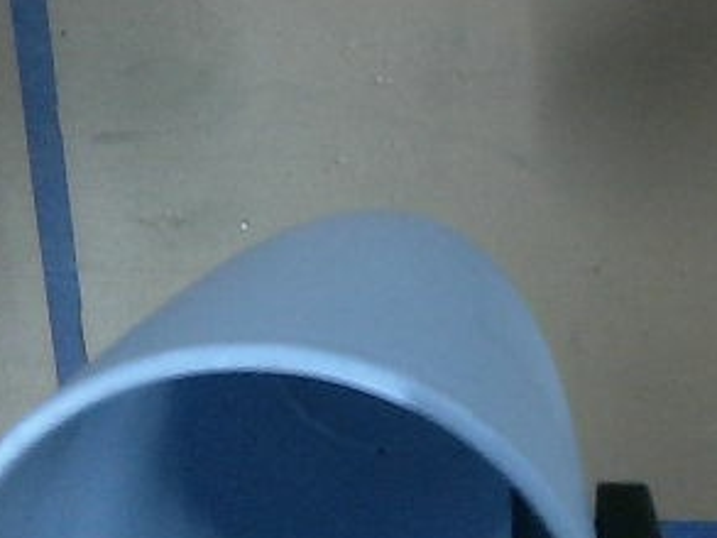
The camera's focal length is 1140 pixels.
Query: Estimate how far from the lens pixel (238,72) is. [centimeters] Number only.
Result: 30
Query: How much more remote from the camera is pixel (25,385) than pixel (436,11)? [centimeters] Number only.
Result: 6
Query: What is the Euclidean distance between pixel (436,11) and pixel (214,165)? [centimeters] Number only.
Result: 7
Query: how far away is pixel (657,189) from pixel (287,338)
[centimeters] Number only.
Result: 18
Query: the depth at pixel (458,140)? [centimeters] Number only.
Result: 30
